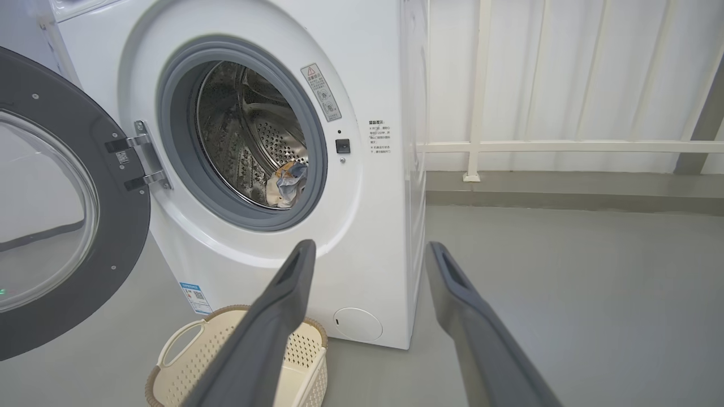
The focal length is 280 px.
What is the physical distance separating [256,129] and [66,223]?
0.47 meters

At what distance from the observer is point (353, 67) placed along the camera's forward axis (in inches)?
13.77

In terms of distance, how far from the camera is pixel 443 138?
1166 mm

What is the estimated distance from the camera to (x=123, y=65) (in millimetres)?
430

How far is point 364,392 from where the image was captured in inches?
20.46

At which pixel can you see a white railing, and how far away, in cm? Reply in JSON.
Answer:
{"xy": [566, 146], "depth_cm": 104.3}

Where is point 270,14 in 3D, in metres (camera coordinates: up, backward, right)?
(0.247, -0.354, -0.121)

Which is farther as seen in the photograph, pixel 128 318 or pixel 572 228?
pixel 572 228

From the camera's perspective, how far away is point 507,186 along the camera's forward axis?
1.14 meters

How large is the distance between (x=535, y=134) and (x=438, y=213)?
49.9 centimetres

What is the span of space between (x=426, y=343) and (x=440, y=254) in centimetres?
60.2

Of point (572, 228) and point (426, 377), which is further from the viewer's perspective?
point (572, 228)

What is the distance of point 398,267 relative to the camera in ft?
1.55

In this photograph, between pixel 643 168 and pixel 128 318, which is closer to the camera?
pixel 128 318

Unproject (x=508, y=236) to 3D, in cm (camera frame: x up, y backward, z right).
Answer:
(-11.5, -96.2, 51.1)

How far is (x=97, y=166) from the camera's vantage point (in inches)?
17.02

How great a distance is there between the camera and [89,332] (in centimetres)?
72.0

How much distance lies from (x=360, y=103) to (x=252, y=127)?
0.51m
